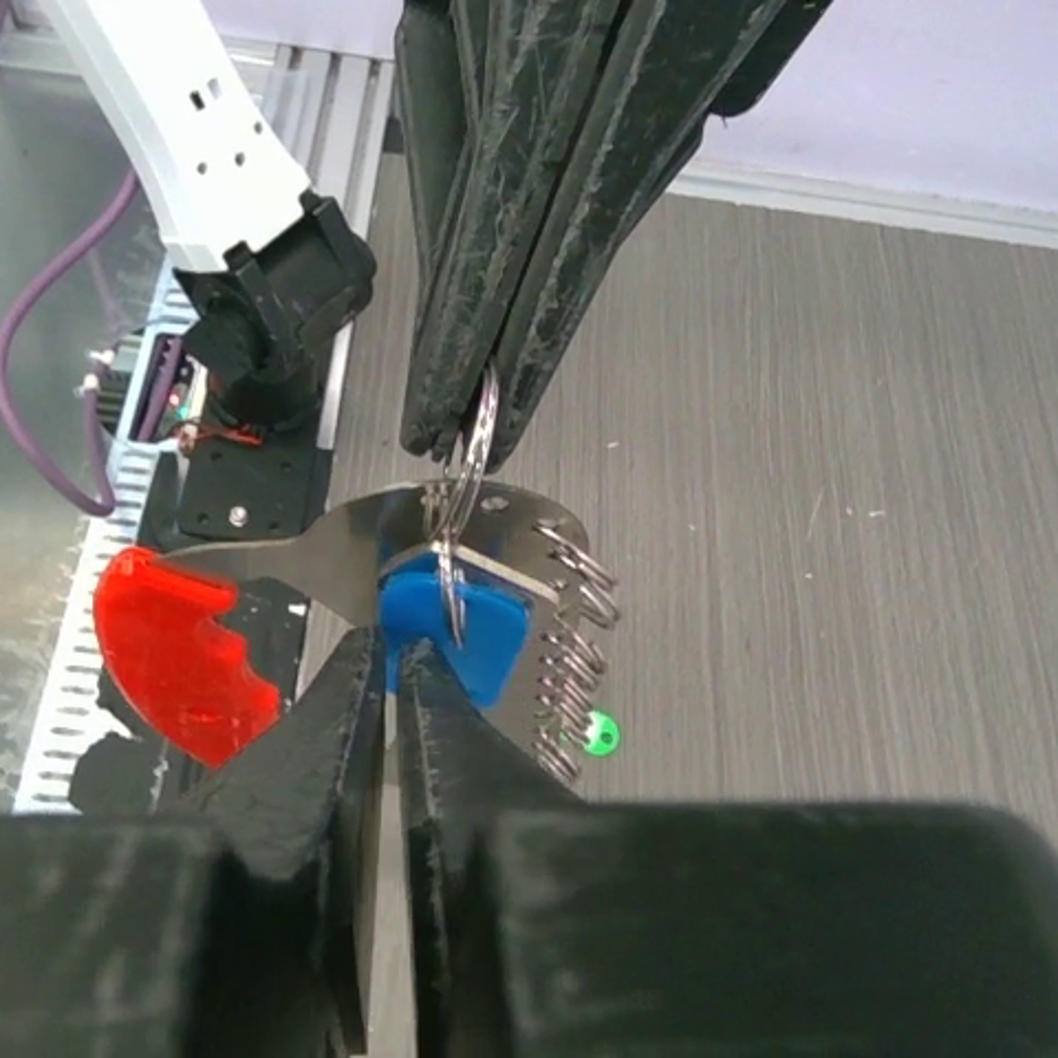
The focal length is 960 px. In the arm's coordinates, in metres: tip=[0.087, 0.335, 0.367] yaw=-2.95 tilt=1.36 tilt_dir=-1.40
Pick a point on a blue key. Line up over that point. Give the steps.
Blue key: pixel (479, 620)
Going straight down, the gripper lands at: (388, 656)
Gap right in the image ≈ 0.012 m
Gap up in the image ≈ 0.001 m
Image right, in the arm's axes = (cos(yaw), sin(yaw)) = (cos(-2.95), sin(-2.95)) = (-0.982, -0.190)
Image up, in the arm's axes = (-sin(yaw), cos(yaw)) = (0.190, -0.982)
Move = gap right × image right + gap up × image up = 0.012 × (-0.982, -0.190) + 0.001 × (0.190, -0.982) = (-0.012, -0.003) m
Target = tip + move = (0.087, 0.335) + (-0.012, -0.003) = (0.075, 0.332) m
Distance to move = √((-0.012)² + (-0.003)²) = 0.012 m
Lined up already (within 0.02 m)? 0.012 < 0.02, so yes
